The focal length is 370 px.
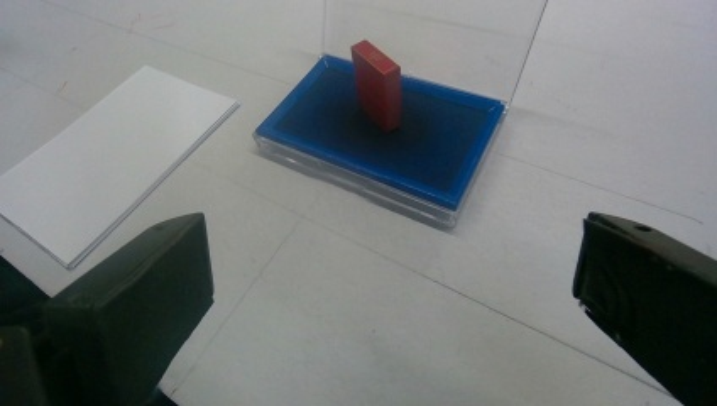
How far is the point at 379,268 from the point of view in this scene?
188 mm

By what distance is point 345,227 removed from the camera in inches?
7.99

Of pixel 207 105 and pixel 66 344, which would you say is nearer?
pixel 66 344

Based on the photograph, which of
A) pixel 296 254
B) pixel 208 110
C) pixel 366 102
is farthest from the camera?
pixel 208 110

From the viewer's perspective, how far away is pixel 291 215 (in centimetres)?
21.1

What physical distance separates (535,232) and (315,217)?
118 millimetres

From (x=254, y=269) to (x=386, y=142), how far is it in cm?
10.2

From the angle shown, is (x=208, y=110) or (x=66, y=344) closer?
(x=66, y=344)

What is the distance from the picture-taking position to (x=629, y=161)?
207 millimetres

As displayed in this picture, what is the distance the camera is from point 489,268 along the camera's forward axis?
182 millimetres

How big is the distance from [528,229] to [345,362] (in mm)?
114

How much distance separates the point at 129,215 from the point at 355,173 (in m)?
0.142

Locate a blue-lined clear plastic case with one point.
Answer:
(440, 161)

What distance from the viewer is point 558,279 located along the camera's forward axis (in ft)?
0.573

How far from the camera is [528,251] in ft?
0.605

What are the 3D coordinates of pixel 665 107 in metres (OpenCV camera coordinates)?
(0.191, -0.060, 0.225)

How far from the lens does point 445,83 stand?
25.5cm

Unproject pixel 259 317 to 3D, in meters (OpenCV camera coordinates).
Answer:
(-0.048, 0.056, 0.180)
